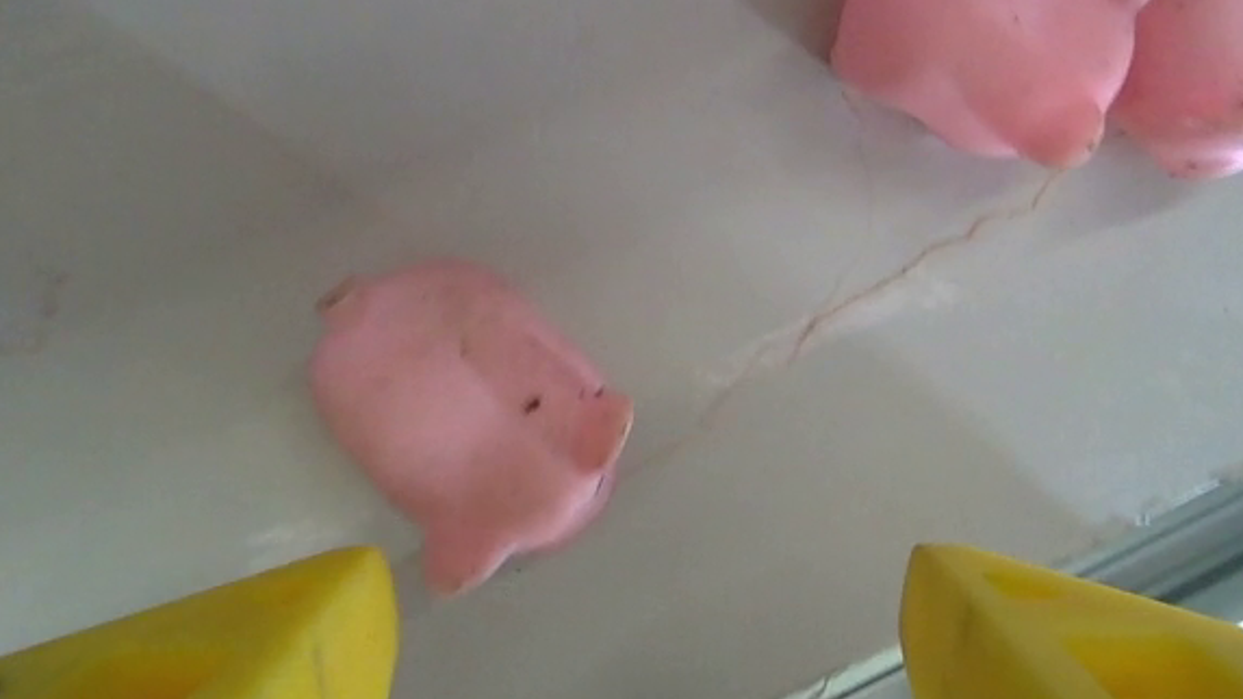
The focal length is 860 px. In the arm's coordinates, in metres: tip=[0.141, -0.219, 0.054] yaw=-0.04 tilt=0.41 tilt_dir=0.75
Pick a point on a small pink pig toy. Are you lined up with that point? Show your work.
Small pink pig toy: at (1228, 72)
Going straight down, the gripper lands at: (608, 522)
Error right in the picture ≈ 0.094 m
Error up in the picture ≈ 0.057 m
Picture right, in the arm's axes = (cos(yaw), sin(yaw)) = (cos(-0.04), sin(-0.04)) = (0.999, -0.040)
Picture up, in the arm's axes = (-sin(yaw), cos(yaw)) = (0.040, 0.999)
Move = error right × picture right + error up × picture up = 0.094 × (0.999, -0.040) + 0.057 × (0.040, 0.999) = (0.096, 0.053) m
Goal = tip + move = (0.141, -0.219) + (0.096, 0.053) = (0.237, -0.166) m
Distance to move = √(0.096² + 0.053²) = 0.110 m
Lined up (within 0.02 m)? 0.110 ≥ 0.02, so no
